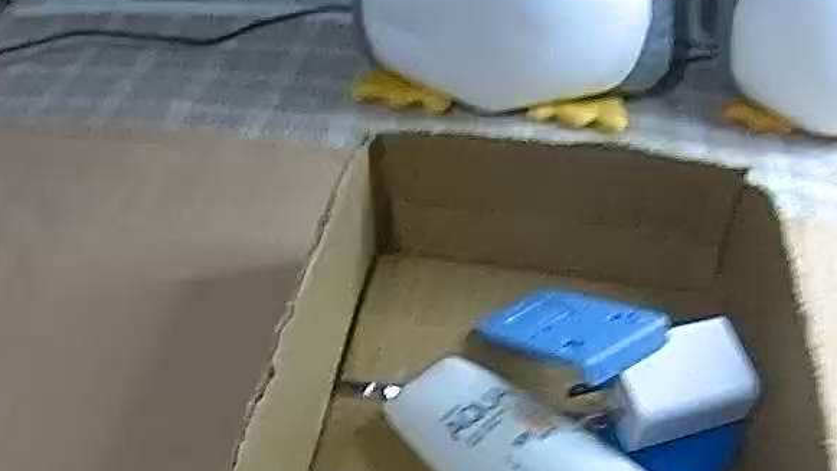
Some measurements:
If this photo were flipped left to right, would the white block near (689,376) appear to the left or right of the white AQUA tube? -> Left.
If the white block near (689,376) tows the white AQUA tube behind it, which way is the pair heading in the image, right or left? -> Right.
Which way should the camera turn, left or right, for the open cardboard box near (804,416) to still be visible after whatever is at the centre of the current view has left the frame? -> Right.
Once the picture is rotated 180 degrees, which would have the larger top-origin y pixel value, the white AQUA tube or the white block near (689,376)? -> The white block.
